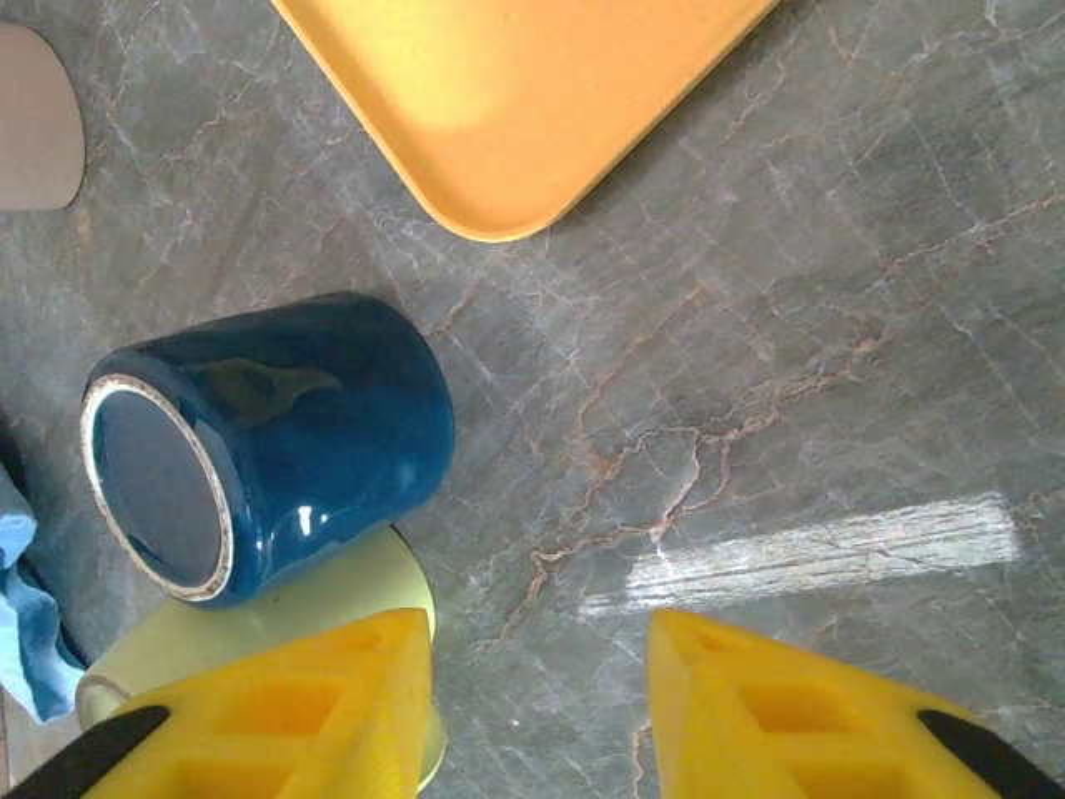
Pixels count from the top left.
- What's the overall length of the glossy dark blue mug at (283, 441)?
- 11.4 centimeters
- Which is closer to the camera if you compare the green mug at (300, 608) and the glossy dark blue mug at (283, 441)?
- the glossy dark blue mug
- Would you mind estimating how wide the glossy dark blue mug at (283, 441) is?
- 7.6 centimeters
